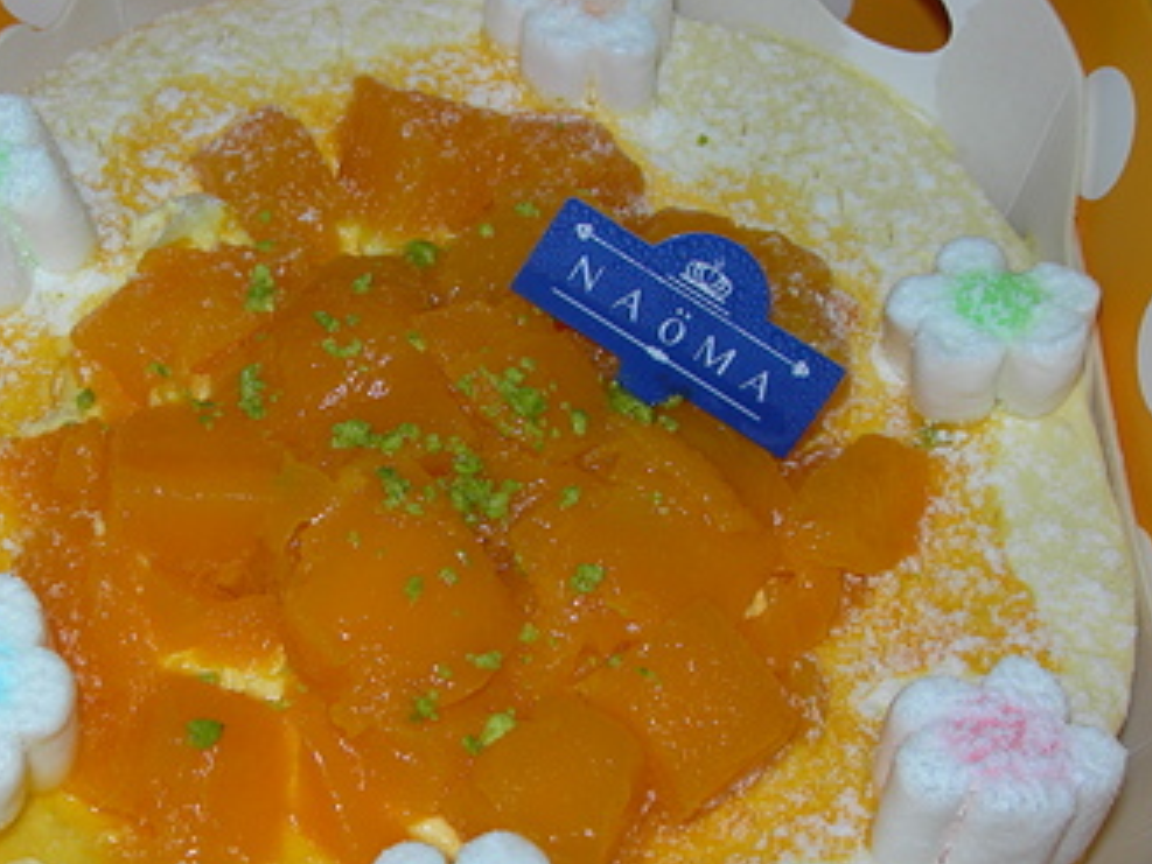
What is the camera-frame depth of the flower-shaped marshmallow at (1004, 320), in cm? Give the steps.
Edge pixels: (883, 331), (1093, 331)
Real size across the view ≈ 3.1 cm
Size in pixels = 1093 - 883 = 210 px
Focal length ≈ 1920 px
Depth = focal length * real size / size in pixels = 1920 * 3.1 / 210 = 28.3 cm
